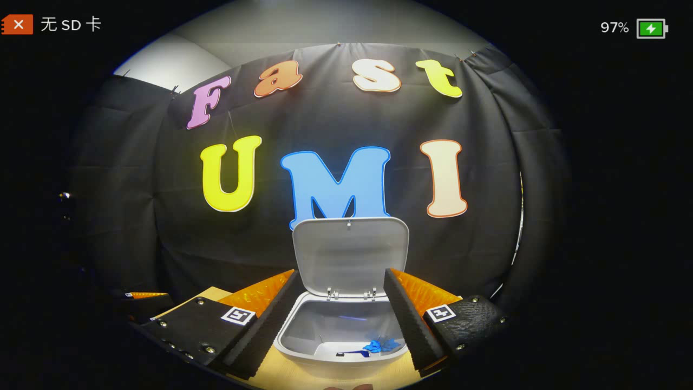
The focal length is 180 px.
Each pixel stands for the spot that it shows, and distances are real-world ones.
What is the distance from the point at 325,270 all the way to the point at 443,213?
0.454m

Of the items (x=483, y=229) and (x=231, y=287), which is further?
(x=231, y=287)

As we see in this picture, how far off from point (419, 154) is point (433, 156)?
0.052 meters

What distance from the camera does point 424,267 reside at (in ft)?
1.739

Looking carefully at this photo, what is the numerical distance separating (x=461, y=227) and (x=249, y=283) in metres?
0.857

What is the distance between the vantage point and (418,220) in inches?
20.84

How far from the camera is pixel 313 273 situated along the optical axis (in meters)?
0.281

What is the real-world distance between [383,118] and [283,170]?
0.384 m

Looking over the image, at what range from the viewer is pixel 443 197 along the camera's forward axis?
521mm

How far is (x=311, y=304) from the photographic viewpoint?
0.274 metres

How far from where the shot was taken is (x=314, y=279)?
0.283 m

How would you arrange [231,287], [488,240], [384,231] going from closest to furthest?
[384,231]
[488,240]
[231,287]

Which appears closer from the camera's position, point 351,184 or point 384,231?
point 384,231

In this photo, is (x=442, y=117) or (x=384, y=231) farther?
(x=442, y=117)

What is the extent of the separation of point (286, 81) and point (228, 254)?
81.9cm

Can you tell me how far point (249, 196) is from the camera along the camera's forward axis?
526 mm

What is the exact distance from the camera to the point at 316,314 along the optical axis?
0.280 m

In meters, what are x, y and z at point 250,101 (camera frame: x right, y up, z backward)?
(-0.377, 0.447, -0.514)

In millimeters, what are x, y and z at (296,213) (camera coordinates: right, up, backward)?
(-153, -52, -534)

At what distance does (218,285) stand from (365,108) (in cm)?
105.4

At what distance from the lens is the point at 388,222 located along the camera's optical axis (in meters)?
0.262

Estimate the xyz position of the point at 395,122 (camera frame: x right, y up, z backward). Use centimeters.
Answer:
(17.4, 29.8, -51.8)

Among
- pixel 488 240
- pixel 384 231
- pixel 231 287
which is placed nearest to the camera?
pixel 384 231
